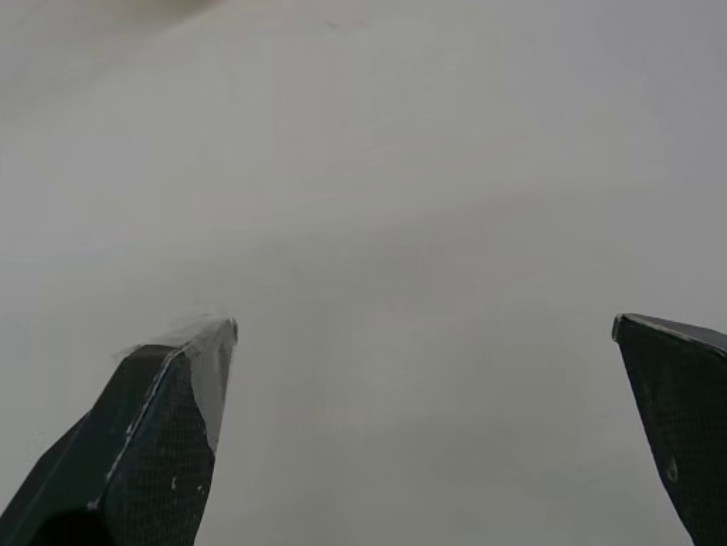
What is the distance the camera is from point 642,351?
0.092m

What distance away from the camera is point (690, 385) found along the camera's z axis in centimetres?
7.8

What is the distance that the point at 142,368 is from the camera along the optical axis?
70 millimetres

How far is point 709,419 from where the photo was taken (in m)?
0.074

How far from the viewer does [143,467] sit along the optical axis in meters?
0.063

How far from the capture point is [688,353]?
7.8cm

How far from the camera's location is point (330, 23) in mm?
213

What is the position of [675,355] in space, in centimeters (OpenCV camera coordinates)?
(4.6, 1.2, 8.2)

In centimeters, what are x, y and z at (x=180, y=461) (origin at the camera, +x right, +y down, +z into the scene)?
(-2.4, 2.5, 7.3)

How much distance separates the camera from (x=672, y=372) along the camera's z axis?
83 mm

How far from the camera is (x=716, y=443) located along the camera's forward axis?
73mm

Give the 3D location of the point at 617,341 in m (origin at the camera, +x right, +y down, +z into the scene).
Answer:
(0.046, 0.012, 0.101)
